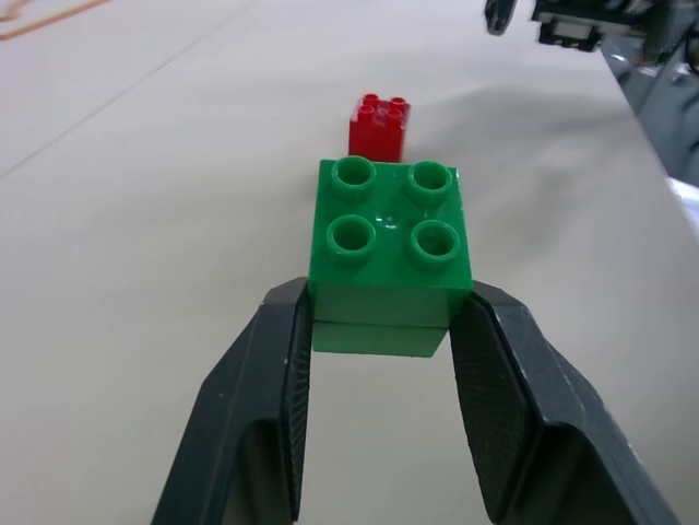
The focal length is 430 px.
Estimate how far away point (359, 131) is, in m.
0.27
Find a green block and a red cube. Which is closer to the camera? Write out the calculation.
Green block: pixel (389, 252), depth ~ 8.9 cm
Red cube: pixel (379, 120), depth ~ 26.6 cm
Depths: 8.9 < 26.6
Closer: green block
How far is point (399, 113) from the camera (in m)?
0.27
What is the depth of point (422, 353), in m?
0.11
